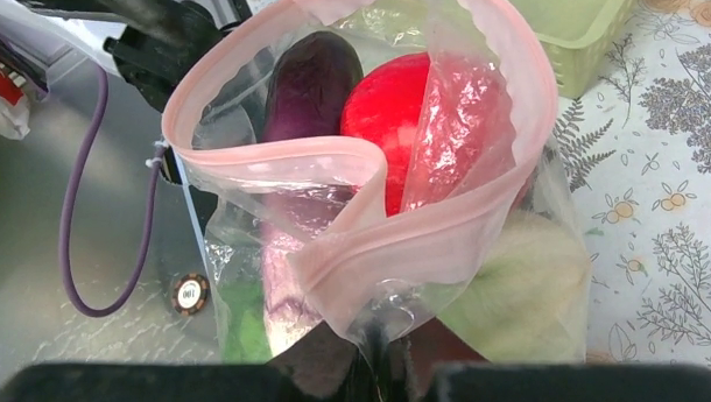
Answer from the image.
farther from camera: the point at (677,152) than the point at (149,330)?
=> No.
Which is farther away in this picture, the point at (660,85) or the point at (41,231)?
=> The point at (41,231).
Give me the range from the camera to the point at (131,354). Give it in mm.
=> About 494 millimeters.
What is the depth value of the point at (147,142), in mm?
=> About 602 millimeters.
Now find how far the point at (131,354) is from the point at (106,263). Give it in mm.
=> About 113 millimeters.
